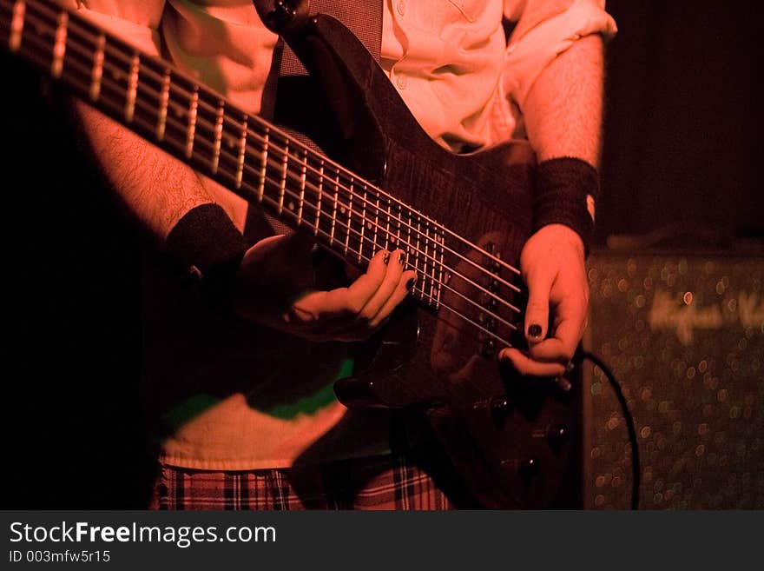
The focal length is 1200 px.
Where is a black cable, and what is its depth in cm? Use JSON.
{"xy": [628, 425], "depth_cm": 158.8}
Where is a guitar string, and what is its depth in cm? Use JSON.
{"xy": [375, 224], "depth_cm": 119.7}
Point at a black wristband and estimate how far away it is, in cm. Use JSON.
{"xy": [208, 251], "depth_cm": 116.3}
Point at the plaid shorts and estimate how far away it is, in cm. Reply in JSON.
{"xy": [319, 486], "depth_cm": 127.9}
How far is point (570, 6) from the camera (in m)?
1.493
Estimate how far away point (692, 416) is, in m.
1.689
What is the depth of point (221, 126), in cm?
108.8
